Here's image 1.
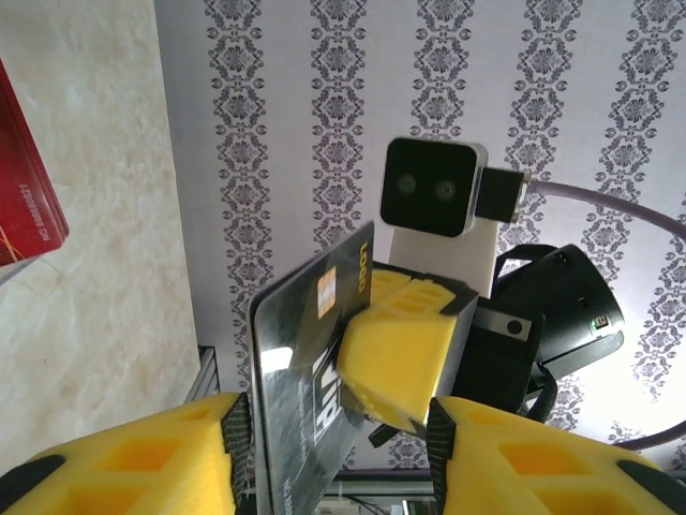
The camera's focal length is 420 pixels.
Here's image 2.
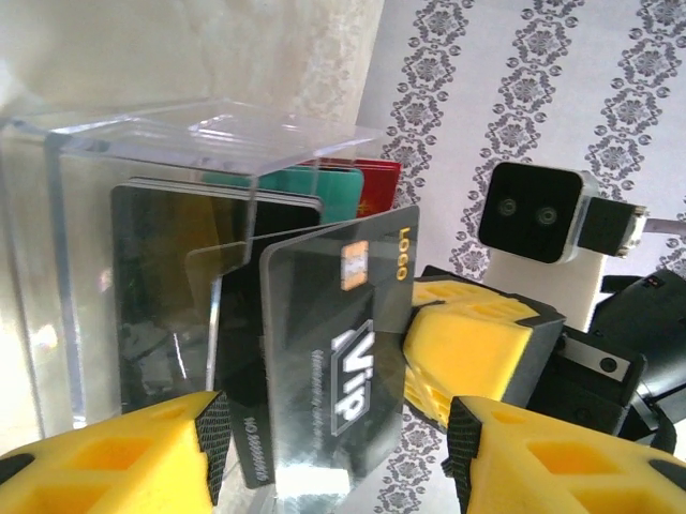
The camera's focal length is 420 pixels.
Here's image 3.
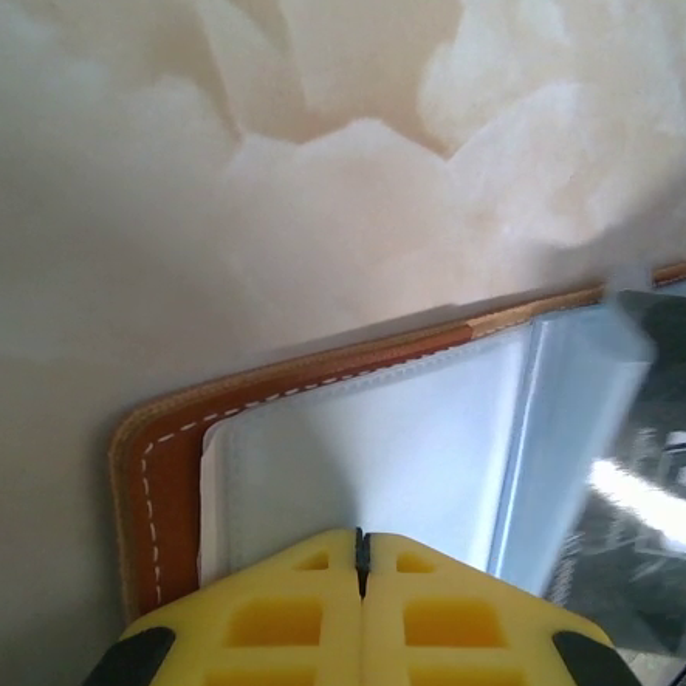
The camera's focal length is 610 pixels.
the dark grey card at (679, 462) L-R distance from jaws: right by 0.065 m
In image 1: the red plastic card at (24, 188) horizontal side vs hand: left
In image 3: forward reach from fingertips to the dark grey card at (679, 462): 0.032 m
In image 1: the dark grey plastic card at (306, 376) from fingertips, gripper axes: left by 0.008 m, up by 0.000 m and forward by 0.012 m
